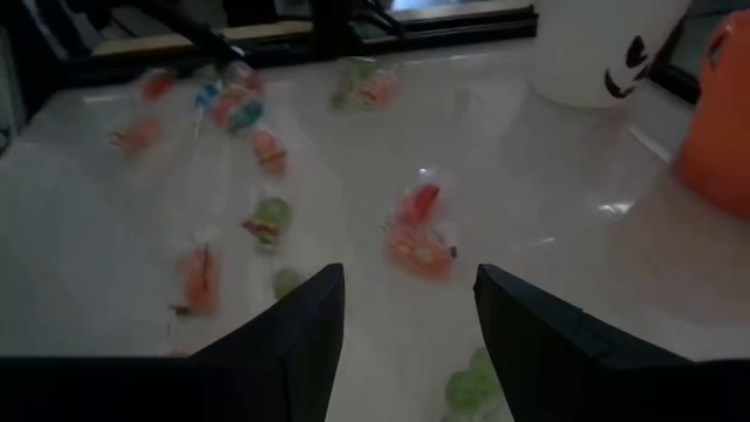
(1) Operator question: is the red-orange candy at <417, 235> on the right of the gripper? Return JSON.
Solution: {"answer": true}
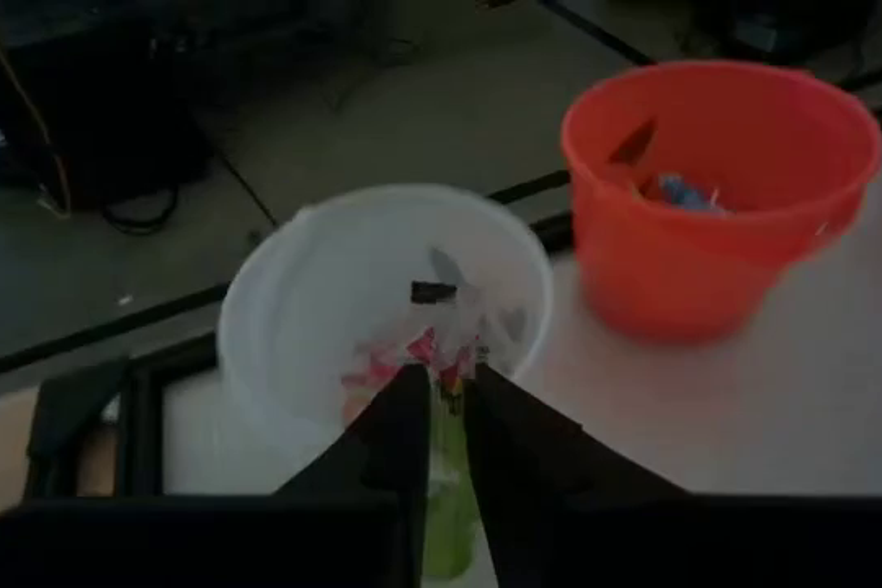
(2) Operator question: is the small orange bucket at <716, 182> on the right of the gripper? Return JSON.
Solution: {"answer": true}
